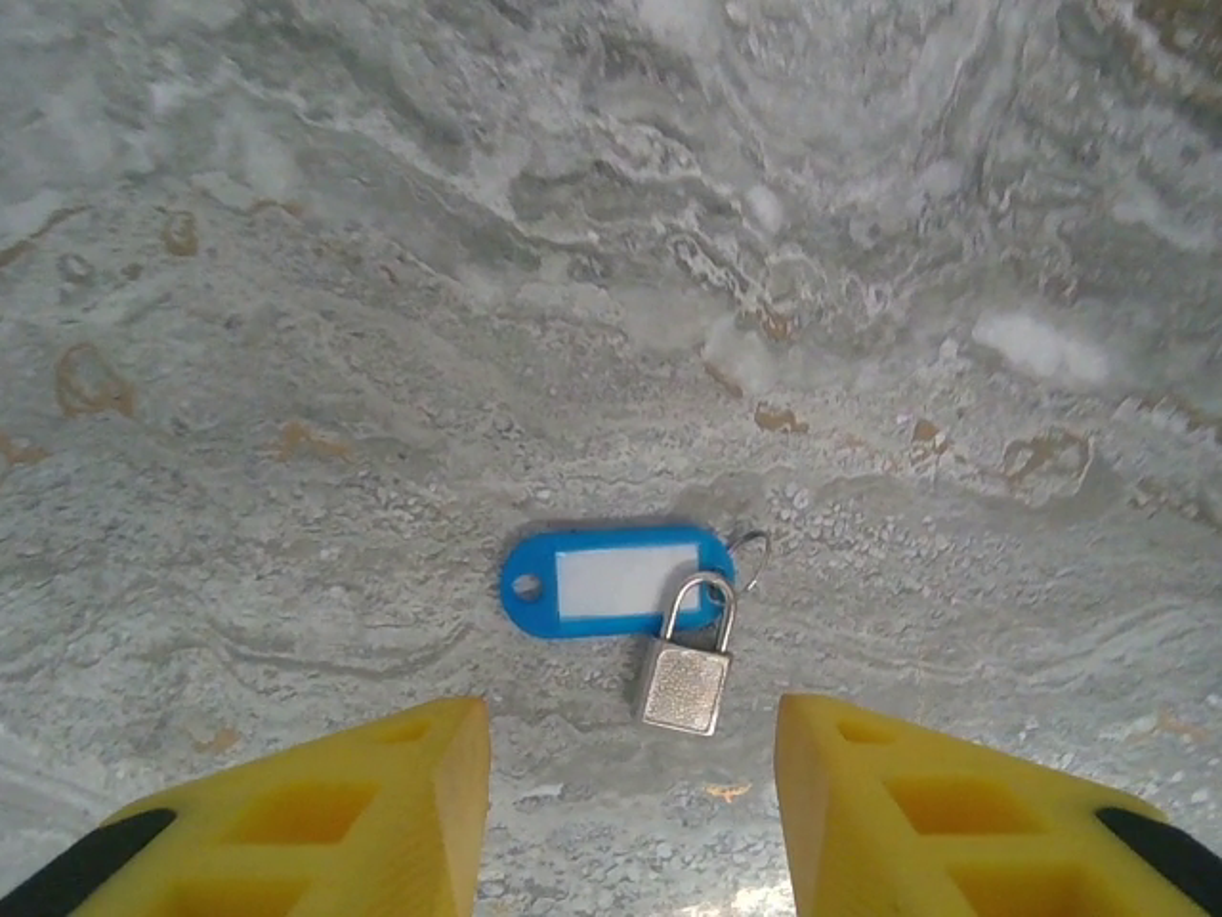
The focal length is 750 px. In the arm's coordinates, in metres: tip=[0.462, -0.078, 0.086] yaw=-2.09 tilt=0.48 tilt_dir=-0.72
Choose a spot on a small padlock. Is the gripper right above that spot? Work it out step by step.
Small padlock: pixel (688, 671)
Spot straight below the gripper: (599, 636)
Gap right in the image ≈ 0.019 m
Gap up in the image ≈ -0.007 m
Image right, in the arm's axes = (cos(yaw), sin(yaw)) = (cos(-2.09), sin(-2.09)) = (-0.496, -0.868)
Image up, in the arm's axes = (-sin(yaw), cos(yaw)) = (0.868, -0.496)
Move = gap right * image right + gap up * image up = 0.019 * (-0.496, -0.868) + (-0.007) * (0.868, -0.496) = (-0.015, -0.013) m
Goal = tip + move = (0.462, -0.078) + (-0.015, -0.013) = (0.447, -0.091) m
Distance to move = sqrt((-0.015)^2 + (-0.013)^2) = 0.01985 m
Lined up (within 0.02 m)? 0.01985 < 0.02, so yes
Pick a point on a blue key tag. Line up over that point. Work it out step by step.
Blue key tag: pixel (615, 579)
Spot straight below the gripper: (599, 636)
Gap right in the image ≈ 0.004 m
Gap up in the image ≈ 0.011 m
Image right, in the arm's axes = (cos(yaw), sin(yaw)) = (cos(-2.09), sin(-2.09)) = (-0.496, -0.868)
Image up, in the arm's axes = (-sin(yaw), cos(yaw)) = (0.868, -0.496)
Move = gap right * image right + gap up * image up = 0.004 * (-0.496, -0.868) + 0.011 * (0.868, -0.496) = (0.008, -0.009) m
Goal = tip + move = (0.462, -0.078) + (0.008, -0.009) = (0.470, -0.087) m
Distance to move = sqrt(0.008^2 + (-0.009)^2) = 0.012 m
Lined up already (within 0.02 m)? 0.012 < 0.02, so yes
